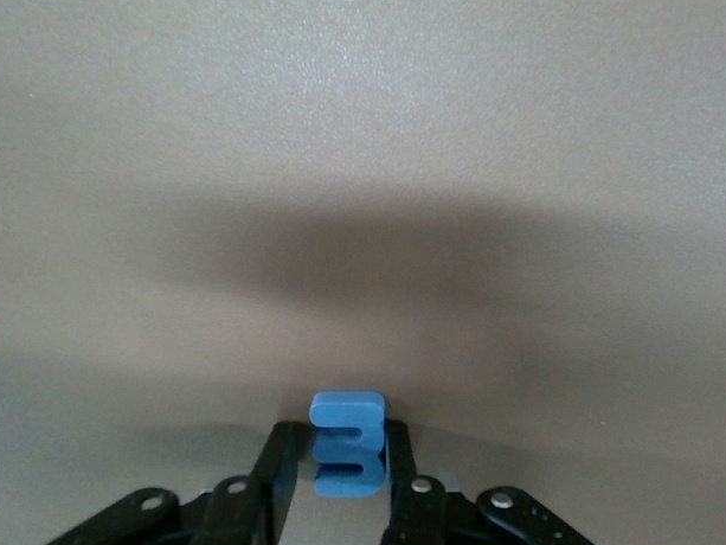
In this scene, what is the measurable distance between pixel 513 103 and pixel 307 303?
0.08 meters

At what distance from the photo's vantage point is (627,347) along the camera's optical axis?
0.14 meters

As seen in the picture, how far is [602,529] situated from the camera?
163mm

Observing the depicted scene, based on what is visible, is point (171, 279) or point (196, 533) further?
point (171, 279)

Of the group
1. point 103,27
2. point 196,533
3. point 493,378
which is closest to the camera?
point 196,533

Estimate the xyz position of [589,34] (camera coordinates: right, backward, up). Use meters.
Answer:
(0.061, -0.122, 0.064)

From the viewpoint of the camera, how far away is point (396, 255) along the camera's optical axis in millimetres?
140

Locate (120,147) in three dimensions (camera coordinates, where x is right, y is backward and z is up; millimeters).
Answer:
(-71, -134, 36)

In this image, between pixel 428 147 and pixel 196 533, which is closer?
pixel 196 533

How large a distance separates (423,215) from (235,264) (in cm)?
5.9

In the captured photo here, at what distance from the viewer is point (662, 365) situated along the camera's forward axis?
0.15 m

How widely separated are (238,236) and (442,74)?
75 mm

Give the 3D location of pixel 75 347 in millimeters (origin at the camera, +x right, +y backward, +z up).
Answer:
(-95, -151, -25)

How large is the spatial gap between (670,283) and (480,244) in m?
0.06

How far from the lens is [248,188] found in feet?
0.45

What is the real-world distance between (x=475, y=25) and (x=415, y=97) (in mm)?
24

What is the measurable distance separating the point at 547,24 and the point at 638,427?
0.13m

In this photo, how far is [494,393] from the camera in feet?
0.49

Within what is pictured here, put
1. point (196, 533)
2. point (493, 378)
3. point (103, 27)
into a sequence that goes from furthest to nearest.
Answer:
1. point (493, 378)
2. point (103, 27)
3. point (196, 533)

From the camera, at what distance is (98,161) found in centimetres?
13.5

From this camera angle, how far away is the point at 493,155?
131 millimetres

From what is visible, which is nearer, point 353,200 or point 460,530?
point 460,530

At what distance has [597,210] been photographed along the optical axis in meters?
0.13
